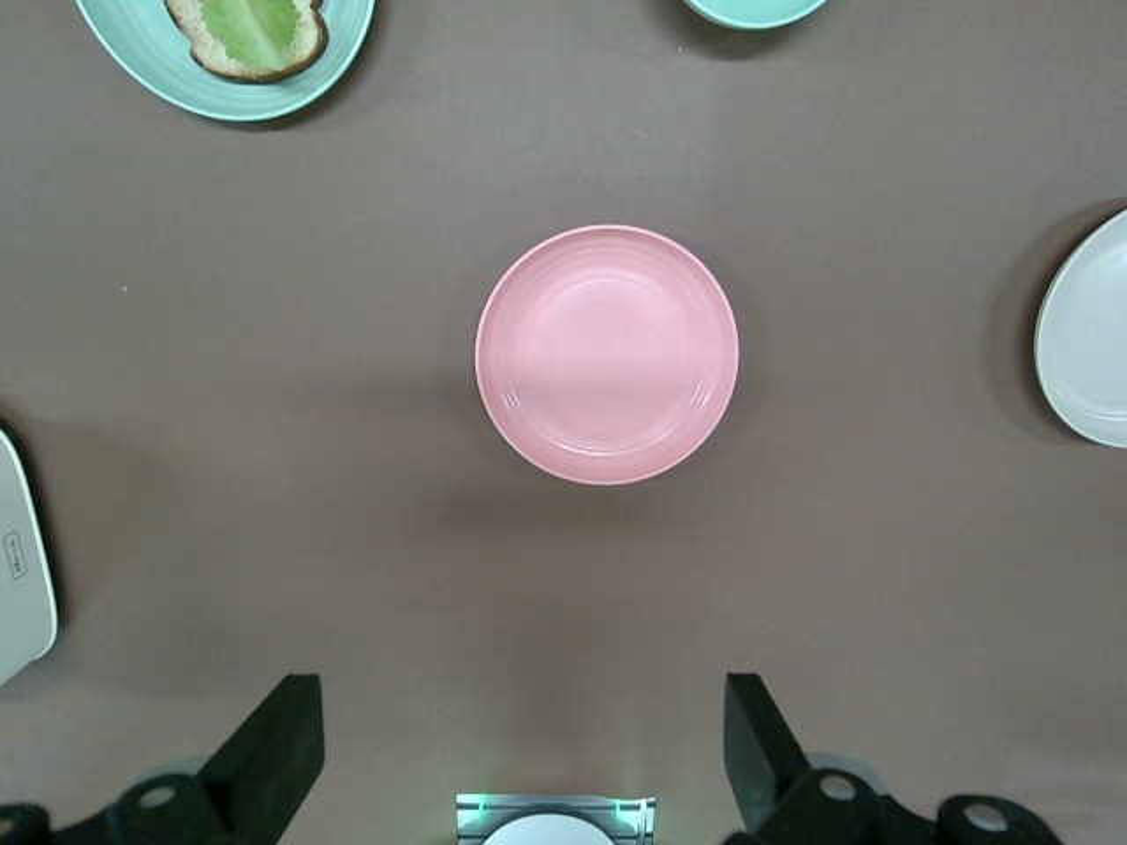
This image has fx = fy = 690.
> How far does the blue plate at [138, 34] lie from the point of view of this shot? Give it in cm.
45.5 centimetres.
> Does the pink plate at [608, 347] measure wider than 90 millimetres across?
Yes.
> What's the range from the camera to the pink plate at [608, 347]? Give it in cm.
53.5 centimetres.
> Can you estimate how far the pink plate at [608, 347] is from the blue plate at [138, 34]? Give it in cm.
38.7 centimetres.
